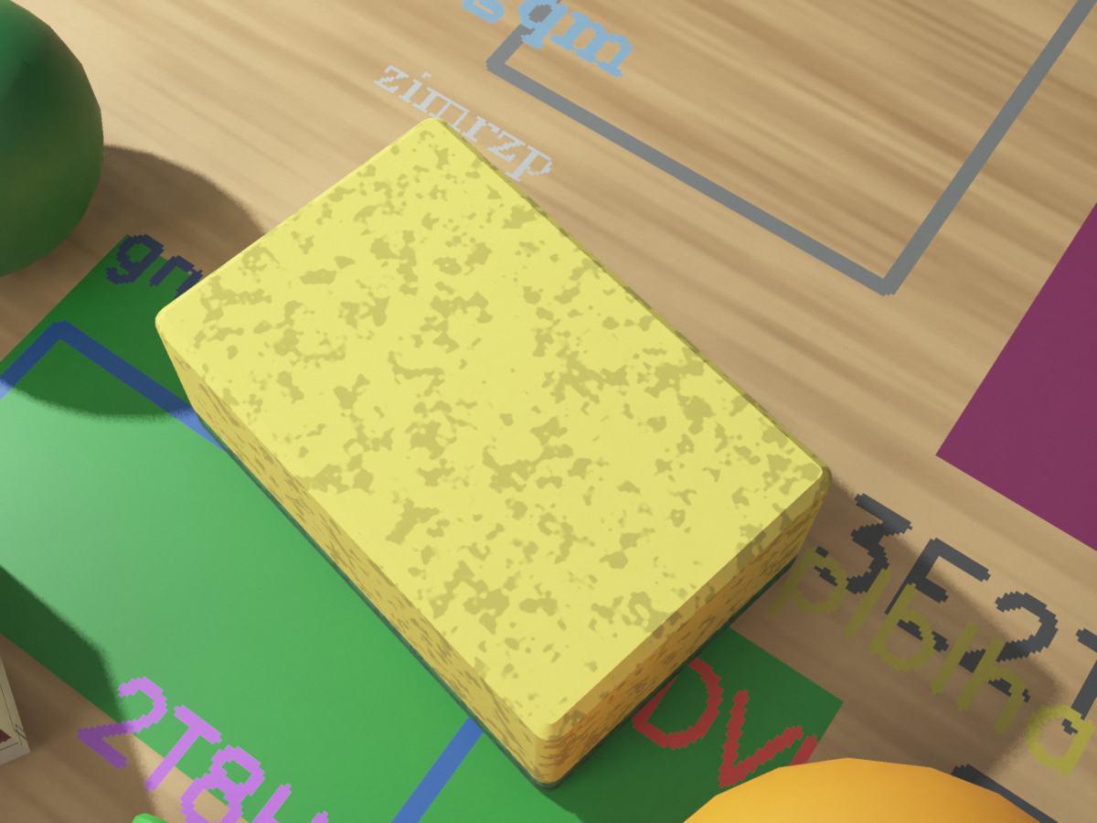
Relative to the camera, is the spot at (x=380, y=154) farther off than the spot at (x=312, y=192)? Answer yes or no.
No.
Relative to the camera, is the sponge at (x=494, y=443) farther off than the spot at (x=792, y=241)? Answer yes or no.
No.
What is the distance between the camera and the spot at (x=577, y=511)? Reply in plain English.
That's 0.235 metres.
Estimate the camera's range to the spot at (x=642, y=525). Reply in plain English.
0.234 metres from the camera.
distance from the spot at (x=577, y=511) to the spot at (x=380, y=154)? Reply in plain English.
They're about 0.078 metres apart.
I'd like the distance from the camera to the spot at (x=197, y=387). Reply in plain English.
Approximately 0.257 metres.
